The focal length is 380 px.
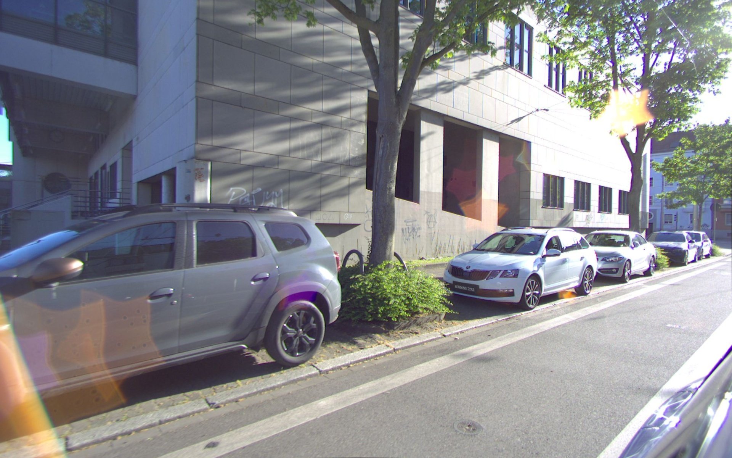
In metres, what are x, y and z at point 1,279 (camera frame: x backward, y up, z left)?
(-2.48, -0.34, 2.36)

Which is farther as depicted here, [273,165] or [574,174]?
[574,174]

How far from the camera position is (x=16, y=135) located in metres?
21.1

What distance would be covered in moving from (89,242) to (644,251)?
13718 millimetres

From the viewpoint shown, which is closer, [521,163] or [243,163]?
[243,163]

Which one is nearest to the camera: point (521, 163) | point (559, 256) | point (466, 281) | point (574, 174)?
point (466, 281)

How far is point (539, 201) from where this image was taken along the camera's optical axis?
18.4m

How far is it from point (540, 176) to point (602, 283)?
9.55 metres

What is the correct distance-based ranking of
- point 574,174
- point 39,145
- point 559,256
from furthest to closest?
point 39,145
point 574,174
point 559,256

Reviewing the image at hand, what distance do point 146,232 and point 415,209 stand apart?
10506 millimetres

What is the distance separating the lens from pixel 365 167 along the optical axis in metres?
20.2

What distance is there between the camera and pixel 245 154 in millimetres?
8900

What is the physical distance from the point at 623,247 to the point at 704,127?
22.1 meters

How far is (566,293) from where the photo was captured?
848 centimetres

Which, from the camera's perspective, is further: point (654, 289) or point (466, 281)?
point (654, 289)

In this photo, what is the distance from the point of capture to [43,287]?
2.63m

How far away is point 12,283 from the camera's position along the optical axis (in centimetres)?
256

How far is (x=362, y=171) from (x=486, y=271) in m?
14.0

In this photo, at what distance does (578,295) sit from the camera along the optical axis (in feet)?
27.1

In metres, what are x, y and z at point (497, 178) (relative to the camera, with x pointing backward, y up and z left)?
(-19.65, 2.29, -7.09)

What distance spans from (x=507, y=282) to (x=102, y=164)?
904 inches

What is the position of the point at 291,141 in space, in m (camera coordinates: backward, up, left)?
(-9.66, 2.05, 1.78)

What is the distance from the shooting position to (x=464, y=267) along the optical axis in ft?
23.8
